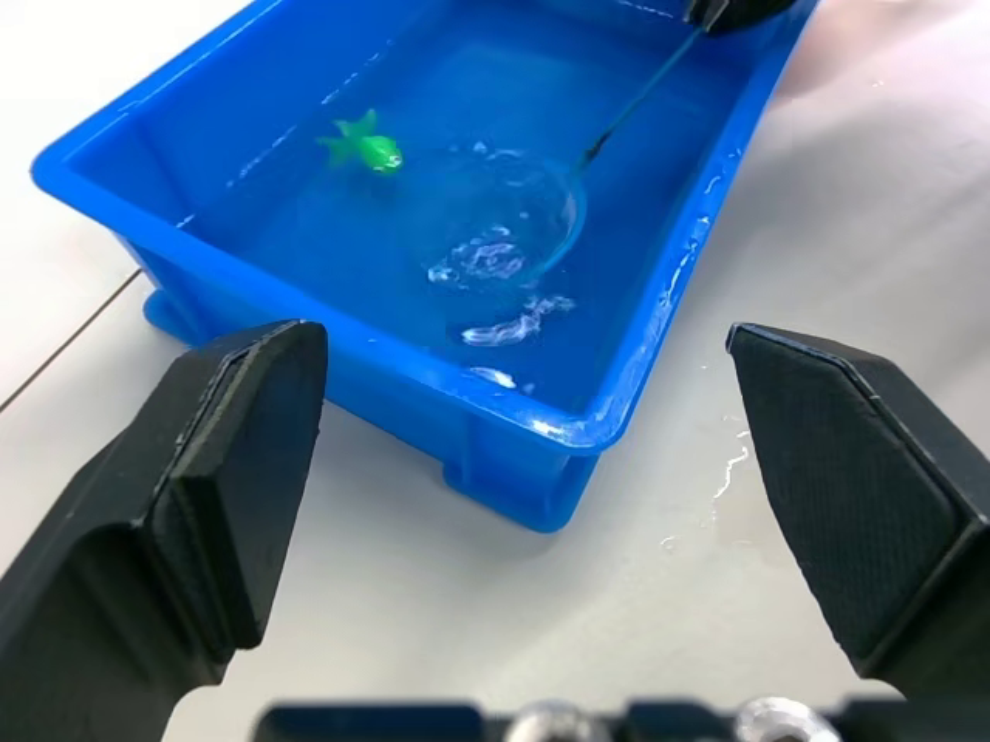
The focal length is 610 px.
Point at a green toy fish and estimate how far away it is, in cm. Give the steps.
Location: (379, 153)
Endpoints: (338, 165), (380, 136)
Span in pixels = sqrt((380 - 338)**2 + (165 - 136)**2) = 51 px
Physical span ~ 2.4 cm
Depth = focal length * physical span / span in pixels = 610 * 2.4 / 51 = 28.7 cm
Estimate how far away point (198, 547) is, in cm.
6.0
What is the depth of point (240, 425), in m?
0.06
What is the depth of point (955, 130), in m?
0.36
